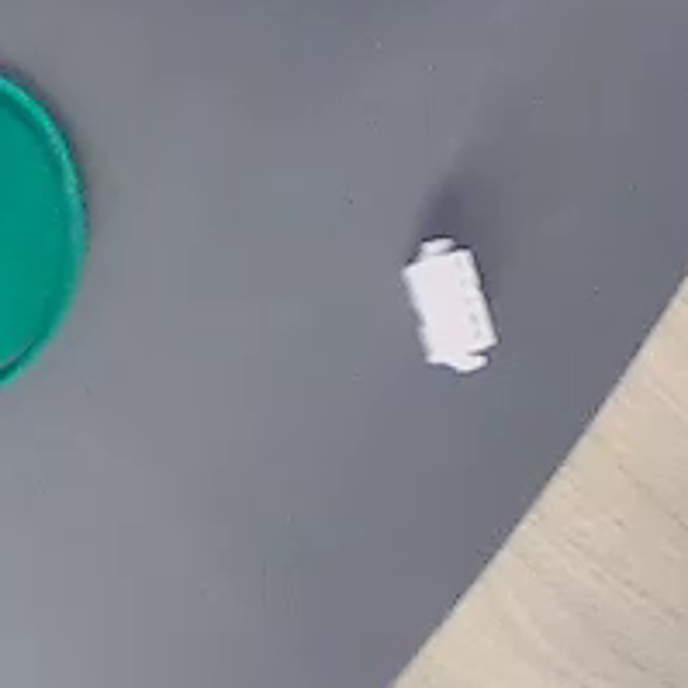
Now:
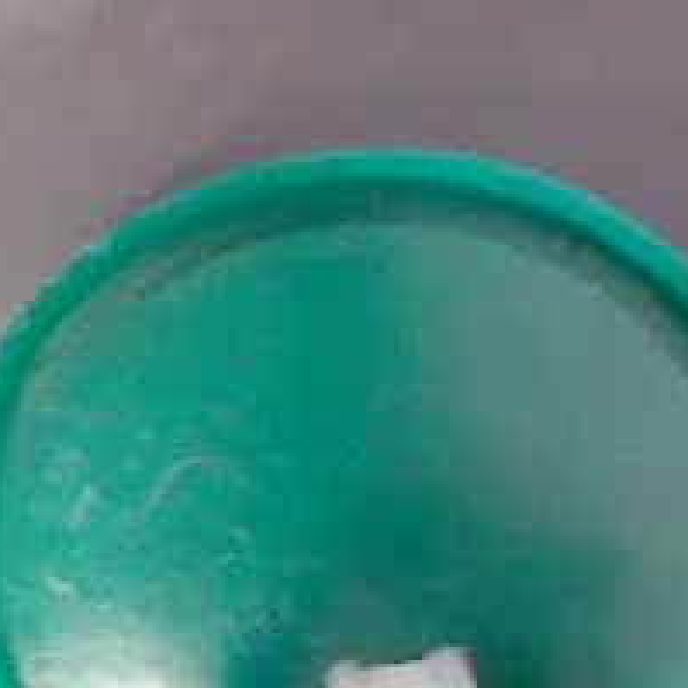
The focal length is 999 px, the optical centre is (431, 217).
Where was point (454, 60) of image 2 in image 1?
out of view
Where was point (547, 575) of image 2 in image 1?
out of view
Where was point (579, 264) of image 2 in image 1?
out of view
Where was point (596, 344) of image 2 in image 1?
out of view
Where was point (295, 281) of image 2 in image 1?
out of view
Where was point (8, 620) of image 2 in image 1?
out of view
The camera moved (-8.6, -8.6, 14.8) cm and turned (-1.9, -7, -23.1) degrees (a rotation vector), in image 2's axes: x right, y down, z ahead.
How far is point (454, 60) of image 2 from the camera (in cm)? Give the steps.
Same point in image 1: out of view, so can't triangulate
Depth ~ 9.3 cm
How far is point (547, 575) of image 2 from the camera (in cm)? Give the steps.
Same point in image 1: out of view, so can't triangulate
Depth ~ 8.7 cm
